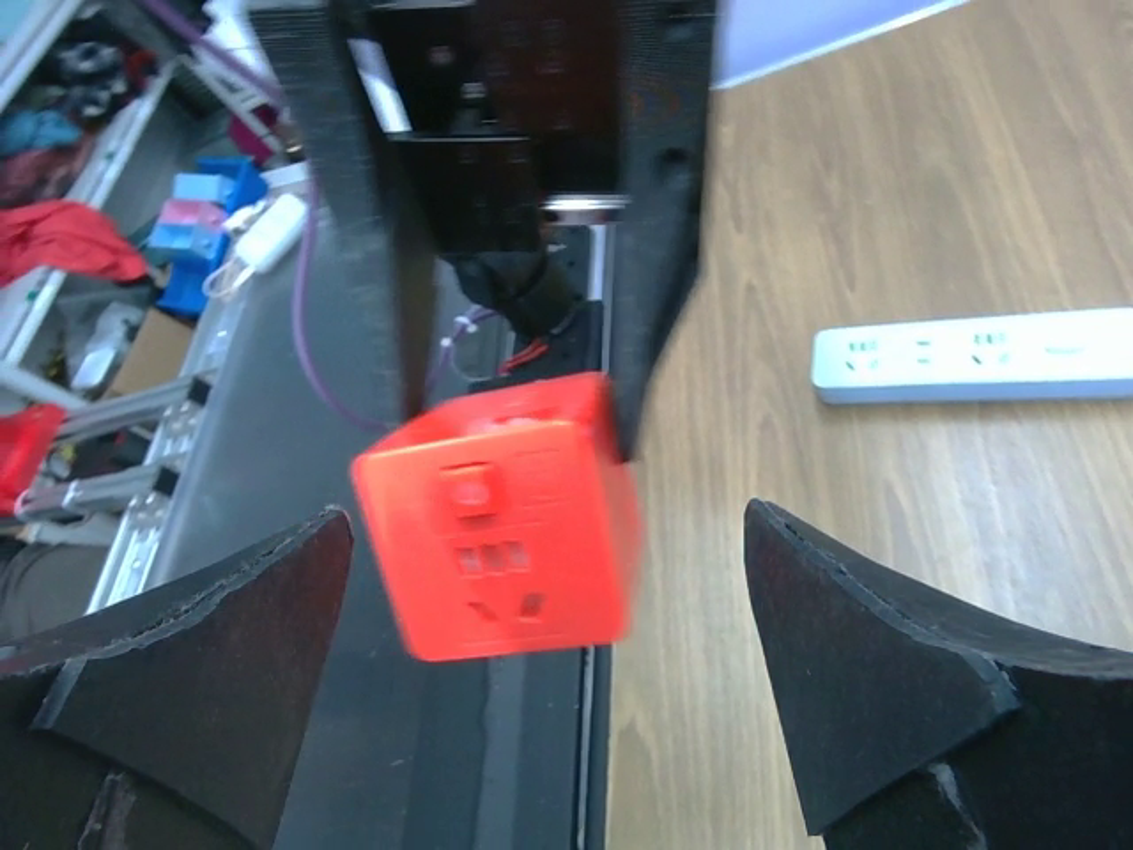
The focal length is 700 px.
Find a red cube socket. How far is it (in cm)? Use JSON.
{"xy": [498, 500], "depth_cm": 17.1}
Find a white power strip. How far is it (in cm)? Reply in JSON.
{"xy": [1036, 355], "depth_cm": 39.0}
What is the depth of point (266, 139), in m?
2.08
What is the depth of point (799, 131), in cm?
58.9
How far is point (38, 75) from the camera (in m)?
1.90
